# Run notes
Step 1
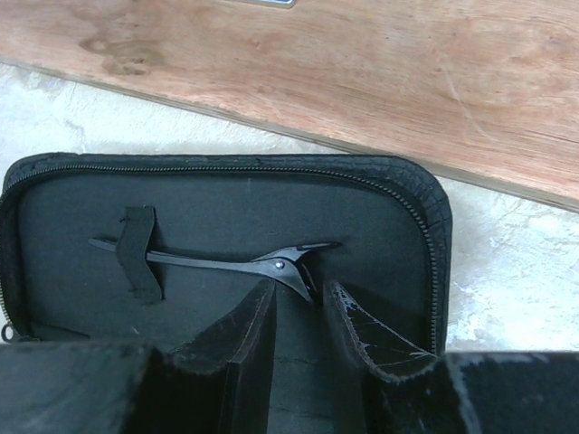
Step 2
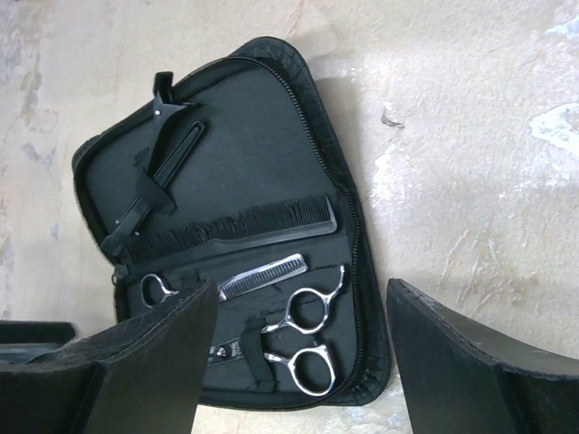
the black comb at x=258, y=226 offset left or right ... 2.5 cm to the left.
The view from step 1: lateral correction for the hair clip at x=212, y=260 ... 3.8 cm to the left.
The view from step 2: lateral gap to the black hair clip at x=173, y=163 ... 8.0 cm to the left.
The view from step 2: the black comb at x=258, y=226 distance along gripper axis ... 6.9 cm.
